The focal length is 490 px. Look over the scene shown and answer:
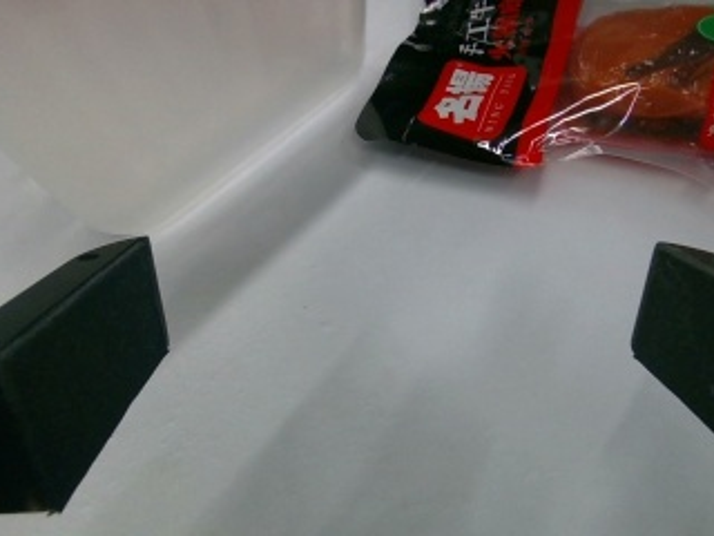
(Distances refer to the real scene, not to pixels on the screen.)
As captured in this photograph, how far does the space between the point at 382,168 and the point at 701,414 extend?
12.9 cm

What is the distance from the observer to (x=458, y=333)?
0.144m

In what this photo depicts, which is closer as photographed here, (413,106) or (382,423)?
(382,423)

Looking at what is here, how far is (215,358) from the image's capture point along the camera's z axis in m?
0.149

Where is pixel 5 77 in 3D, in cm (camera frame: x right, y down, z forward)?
(-7.9, -4.3, 11.0)

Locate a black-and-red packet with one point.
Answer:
[485, 92]

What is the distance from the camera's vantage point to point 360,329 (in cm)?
14.9

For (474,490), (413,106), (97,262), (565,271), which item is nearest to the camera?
(97,262)

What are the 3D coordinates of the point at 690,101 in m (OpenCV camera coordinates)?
(0.113, -0.056, 0.160)

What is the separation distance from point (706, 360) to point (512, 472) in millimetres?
62

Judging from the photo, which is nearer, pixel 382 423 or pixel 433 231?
pixel 382 423

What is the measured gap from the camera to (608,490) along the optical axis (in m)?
0.118

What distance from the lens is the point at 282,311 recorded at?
6.10 inches

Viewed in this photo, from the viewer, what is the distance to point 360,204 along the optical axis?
174 millimetres

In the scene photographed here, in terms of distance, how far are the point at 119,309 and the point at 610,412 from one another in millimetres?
121

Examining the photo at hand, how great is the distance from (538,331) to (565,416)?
0.025 metres

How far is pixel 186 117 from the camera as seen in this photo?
5.93 inches

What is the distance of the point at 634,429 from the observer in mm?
124
